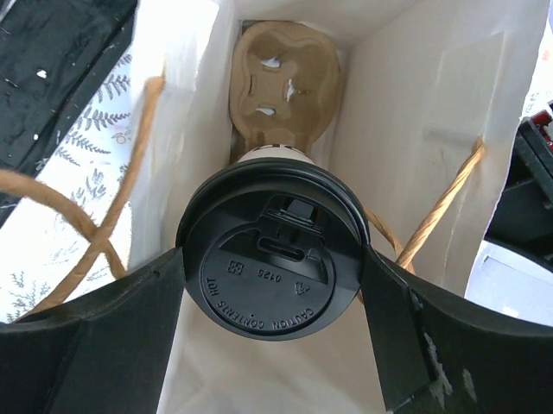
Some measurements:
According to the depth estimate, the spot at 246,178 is 133 millimetres from the camera.
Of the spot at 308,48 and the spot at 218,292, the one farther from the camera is the spot at 308,48.
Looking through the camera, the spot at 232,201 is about 128 millimetres away.
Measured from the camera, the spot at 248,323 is 147 millimetres away.
